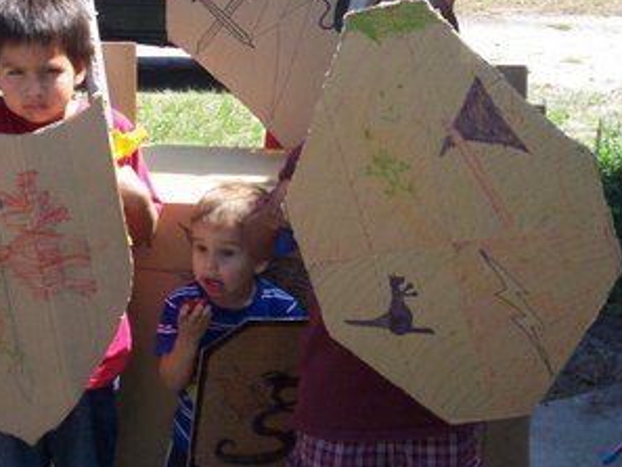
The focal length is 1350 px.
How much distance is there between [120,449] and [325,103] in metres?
1.13

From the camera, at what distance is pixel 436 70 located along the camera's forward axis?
229 centimetres

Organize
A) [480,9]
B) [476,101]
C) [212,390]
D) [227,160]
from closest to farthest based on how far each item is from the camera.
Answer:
[476,101] < [212,390] < [227,160] < [480,9]

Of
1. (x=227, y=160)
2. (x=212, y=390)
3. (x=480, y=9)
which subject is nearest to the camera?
(x=212, y=390)

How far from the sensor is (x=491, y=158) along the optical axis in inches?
90.5

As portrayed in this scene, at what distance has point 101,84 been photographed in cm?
267

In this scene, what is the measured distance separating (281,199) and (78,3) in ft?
1.89

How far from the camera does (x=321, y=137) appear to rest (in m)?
2.35

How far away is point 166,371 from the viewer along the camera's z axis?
2.74m

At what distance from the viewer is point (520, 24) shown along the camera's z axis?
12.4m

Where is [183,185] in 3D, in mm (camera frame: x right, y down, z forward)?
(-284, -107, 2997)

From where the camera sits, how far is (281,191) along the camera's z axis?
8.53 ft

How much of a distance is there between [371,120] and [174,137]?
5016mm

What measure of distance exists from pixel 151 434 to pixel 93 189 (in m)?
0.80

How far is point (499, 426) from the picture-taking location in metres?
3.03

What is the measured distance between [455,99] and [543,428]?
86.8 inches

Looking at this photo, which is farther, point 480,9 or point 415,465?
point 480,9

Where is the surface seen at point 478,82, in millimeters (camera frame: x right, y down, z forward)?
(281, -254, 2294)

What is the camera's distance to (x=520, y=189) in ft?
7.54

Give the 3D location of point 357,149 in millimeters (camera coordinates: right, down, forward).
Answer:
(79, -144, 2337)

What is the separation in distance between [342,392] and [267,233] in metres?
0.35

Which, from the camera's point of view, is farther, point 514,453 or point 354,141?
point 514,453
